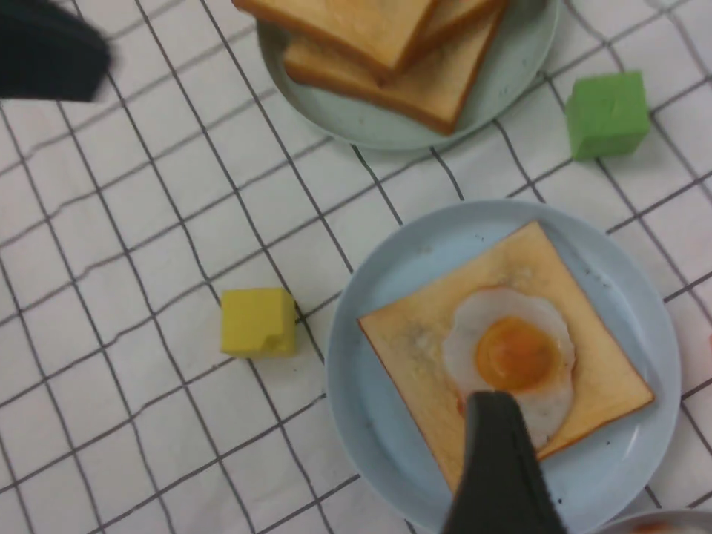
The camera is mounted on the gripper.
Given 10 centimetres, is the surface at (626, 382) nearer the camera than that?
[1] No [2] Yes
[1]
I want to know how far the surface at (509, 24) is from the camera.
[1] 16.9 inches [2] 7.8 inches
[1]
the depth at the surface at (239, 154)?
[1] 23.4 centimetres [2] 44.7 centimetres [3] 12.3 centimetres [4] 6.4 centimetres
[2]
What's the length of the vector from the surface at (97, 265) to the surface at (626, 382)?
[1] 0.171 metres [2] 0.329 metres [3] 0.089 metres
[2]
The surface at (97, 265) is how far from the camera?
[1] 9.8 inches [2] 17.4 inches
[2]
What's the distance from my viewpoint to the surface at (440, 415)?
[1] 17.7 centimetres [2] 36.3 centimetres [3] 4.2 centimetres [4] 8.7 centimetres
[2]
